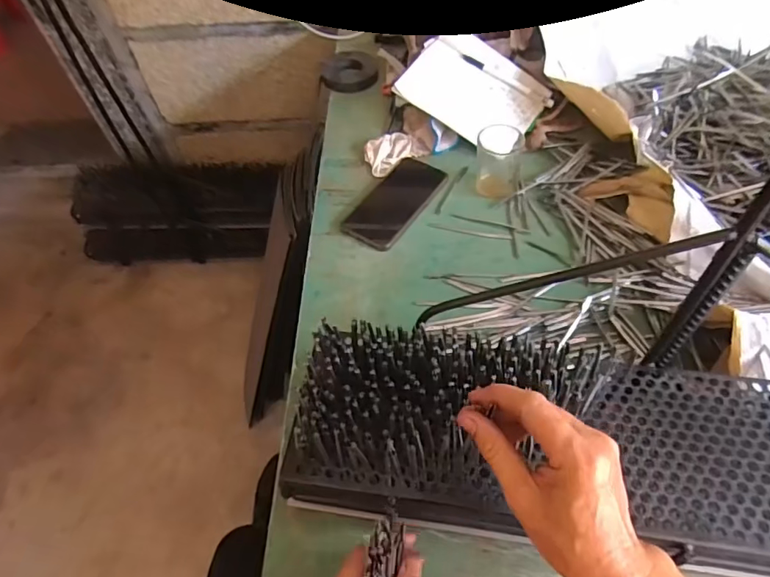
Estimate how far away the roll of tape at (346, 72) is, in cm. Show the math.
Edge pixels: (320, 73), (379, 73)
Real span parallel to the image plane ~ 10.0 cm
Span in the image = 379 - 320 = 59 px
Focal length ~ 490 px
Depth = focal length * real span / span in the image = 490 * 10.0 / 59 = 83.1 cm
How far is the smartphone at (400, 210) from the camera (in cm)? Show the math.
Edge pixels: (425, 163), (358, 241)
Real span parallel to the image plane ~ 13.9 cm
Span in the image = sqrt((425 - 358)**2 + (241 - 163)**2) = 103 px
Depth = focal length * real span / span in the image = 490 * 13.9 / 103 = 66.1 cm
